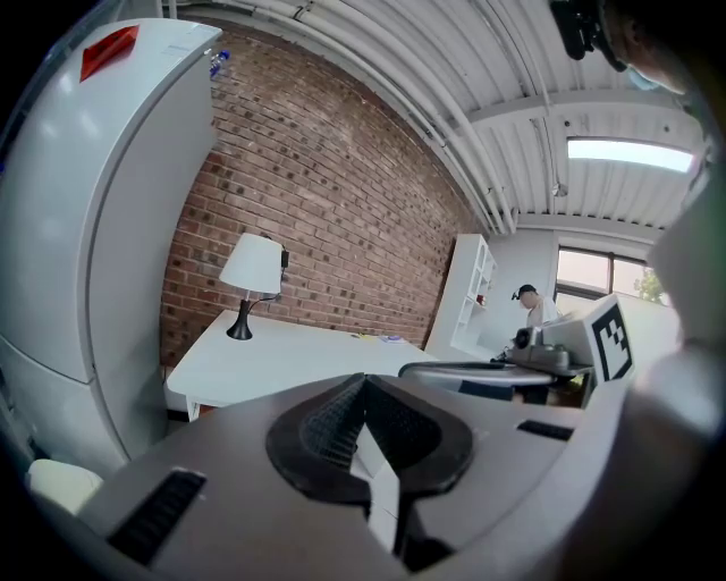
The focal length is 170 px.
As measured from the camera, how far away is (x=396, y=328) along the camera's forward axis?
149.8 cm

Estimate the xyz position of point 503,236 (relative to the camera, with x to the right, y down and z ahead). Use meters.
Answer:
(2.355, -0.876, 2.368)

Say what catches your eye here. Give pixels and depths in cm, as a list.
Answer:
- table lamp (252, 274): 47.5 cm

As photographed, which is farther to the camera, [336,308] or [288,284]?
[336,308]

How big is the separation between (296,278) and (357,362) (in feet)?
1.83

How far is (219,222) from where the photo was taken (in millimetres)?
648

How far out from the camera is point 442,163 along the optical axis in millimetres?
1523

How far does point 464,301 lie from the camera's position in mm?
1547

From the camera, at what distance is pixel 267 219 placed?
0.78m

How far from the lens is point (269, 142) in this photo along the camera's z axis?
2.231 feet

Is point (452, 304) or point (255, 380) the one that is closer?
point (255, 380)

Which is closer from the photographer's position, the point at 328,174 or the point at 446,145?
the point at 328,174

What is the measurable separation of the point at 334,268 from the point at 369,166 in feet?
2.49

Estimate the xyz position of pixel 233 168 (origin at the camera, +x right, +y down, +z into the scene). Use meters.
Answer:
(-0.644, -0.593, 0.620)

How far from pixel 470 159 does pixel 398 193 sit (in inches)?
37.45

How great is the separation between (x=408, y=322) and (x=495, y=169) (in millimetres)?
2214

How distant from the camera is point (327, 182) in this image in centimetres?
91.4

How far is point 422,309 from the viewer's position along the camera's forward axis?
5.493 feet
